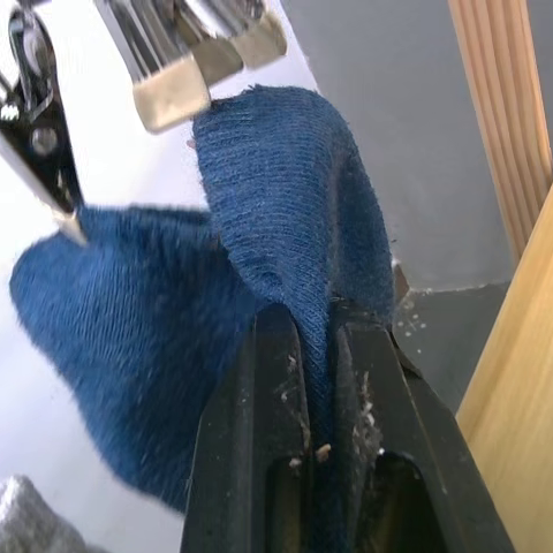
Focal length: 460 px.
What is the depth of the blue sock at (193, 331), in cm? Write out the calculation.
True size ≈ 9.2 cm
Edge pixels: (160, 497), (242, 94)
Size in pixels = √((242 − 160)² + (497 − 94)²) = 411 px
Distance from the camera = focal length × true size / size in pixels = 460 × 9.2 / 411 = 10.3 cm
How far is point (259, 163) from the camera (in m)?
0.095
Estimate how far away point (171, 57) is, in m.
0.095
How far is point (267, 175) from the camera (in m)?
0.094
